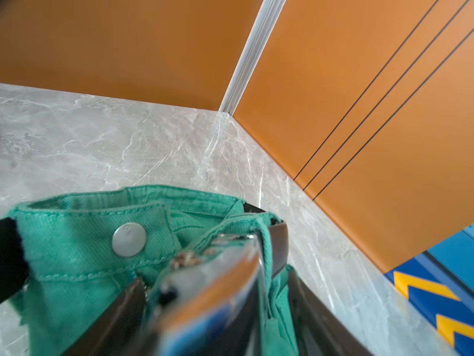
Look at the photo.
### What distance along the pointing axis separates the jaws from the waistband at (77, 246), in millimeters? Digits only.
16

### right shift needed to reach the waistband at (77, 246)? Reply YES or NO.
NO

